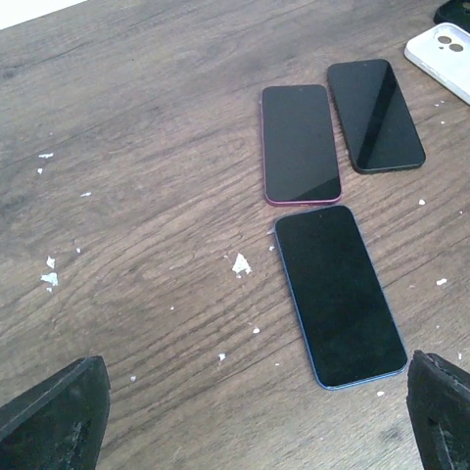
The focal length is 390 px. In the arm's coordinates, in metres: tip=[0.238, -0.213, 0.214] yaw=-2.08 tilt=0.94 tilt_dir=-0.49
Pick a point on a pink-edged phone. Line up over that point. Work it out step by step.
Pink-edged phone: at (298, 136)
Spot straight below the gripper: (265, 424)
Gap right in the picture ≈ 0.038 m
Gap up in the picture ≈ 0.257 m
Picture right, in the arm's axes = (cos(yaw), sin(yaw)) = (cos(-2.08), sin(-2.08)) = (-0.487, -0.873)
Picture up, in the arm's axes = (-sin(yaw), cos(yaw)) = (0.873, -0.487)
Move = gap right · picture right + gap up · picture up = 0.038 · (-0.487, -0.873) + 0.257 · (0.873, -0.487) = (0.206, -0.158) m
Goal = tip + move = (0.238, -0.213) + (0.206, -0.158) = (0.444, -0.371) m
Length of the move = √(0.206² + (-0.158)²) = 0.260 m
Already lined up (within 0.02 m)? 0.260 ≥ 0.02, so no
